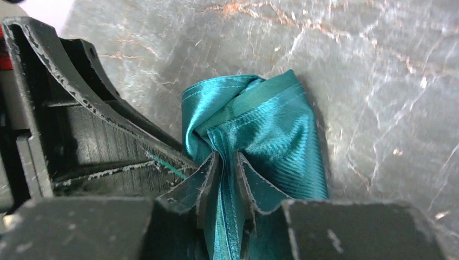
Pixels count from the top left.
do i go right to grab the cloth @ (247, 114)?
Yes.

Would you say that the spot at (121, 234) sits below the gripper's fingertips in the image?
Yes.

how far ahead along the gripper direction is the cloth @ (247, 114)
1.4 centimetres.

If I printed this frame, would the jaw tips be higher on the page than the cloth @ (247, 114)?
No.

